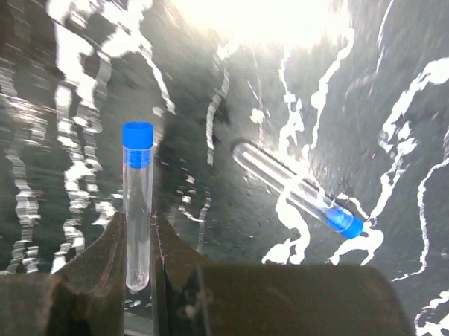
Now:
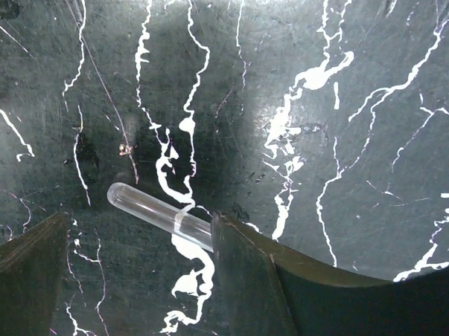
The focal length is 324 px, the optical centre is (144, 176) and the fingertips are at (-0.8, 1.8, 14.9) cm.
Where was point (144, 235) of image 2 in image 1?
[252, 199]
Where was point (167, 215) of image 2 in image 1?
[281, 179]
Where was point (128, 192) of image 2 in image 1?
[251, 153]
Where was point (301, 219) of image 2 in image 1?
[402, 200]
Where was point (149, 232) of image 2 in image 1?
[257, 196]
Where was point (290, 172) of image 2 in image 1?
[400, 155]
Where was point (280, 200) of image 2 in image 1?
[386, 178]
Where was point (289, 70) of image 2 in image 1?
[420, 58]
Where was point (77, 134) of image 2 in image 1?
[216, 96]
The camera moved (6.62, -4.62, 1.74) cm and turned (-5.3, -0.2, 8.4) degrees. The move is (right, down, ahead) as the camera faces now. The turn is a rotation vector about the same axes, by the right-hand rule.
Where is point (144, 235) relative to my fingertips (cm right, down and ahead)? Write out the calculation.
Same point in image 1: (252, 199)
Lens distortion: small
With the camera's turn undone = (252, 199) rotated by (5.3, 0.2, -8.4) degrees = (253, 153)
Shift in x = 253 - 144 = 109 px
Pixels from centre = 253 - 144 = 109 px
Depth = (focal length · move right - pixels from centre · move ahead) / shift = (324 · 6.62 - 109 · 1.74) / 109 = (2144.88 - 189.66) / 109 = 1955.22 / 109 = 17.9 cm
Right of the camera = (x - centre x) · depth / focal length = (144 - 144) · 17.9 / 324 = 0.0 cm
Down from the camera = (y - centre y) · depth / focal length = (235 - 176) · 17.9 / 324 = 3.3 cm
Offset = (right, down, depth) - fingertips = (0.0, 3.3, 17.9) - (-0.8, 1.8, 14.9) = (0.8, 1.5, 3.0) cm
Is that point where the fingertips would close? no
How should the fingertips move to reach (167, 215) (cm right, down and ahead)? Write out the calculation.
Same point in image 1: (281, 179)
Lens distortion: small
With the camera's turn undone = (281, 179) rotated by (5.3, 0.2, -8.4) degrees = (280, 129)
Shift in x = 280 - 167 = 113 px
Pixels from centre = 280 - 144 = 136 px
Depth = (focal length · move right - pixels from centre · move ahead) / shift = (324 · 6.62 - 136 · 1.74) / 113 = (2144.88 - 236.64) / 113 = 1908.24 / 113 = 16.9 cm
Right of the camera = (x - centre x) · depth / focal length = (167 - 144) · 16.9 / 324 = 1.2 cm
Down from the camera = (y - centre y) · depth / focal length = (215 - 176) · 16.9 / 324 = 2.0 cm
Offset = (right, down, depth) - fingertips = (1.2, 2.0, 16.9) - (-0.8, 1.8, 14.9) = (2.0, 0.2, 2.0) cm
Is that point where the fingertips would close? maybe
